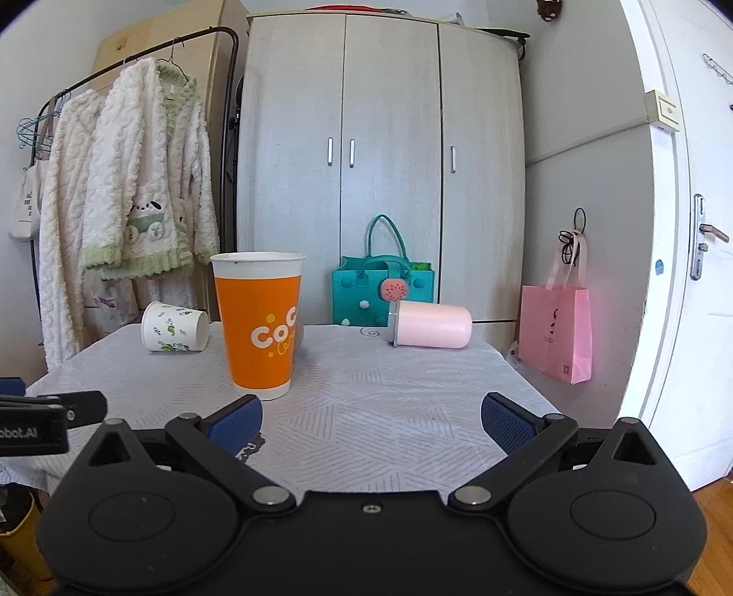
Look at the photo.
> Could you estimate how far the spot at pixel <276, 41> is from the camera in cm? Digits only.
87.6
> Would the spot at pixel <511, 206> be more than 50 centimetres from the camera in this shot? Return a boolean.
true
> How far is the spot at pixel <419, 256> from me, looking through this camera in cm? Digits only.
115.7
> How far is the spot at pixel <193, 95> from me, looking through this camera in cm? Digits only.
80.8
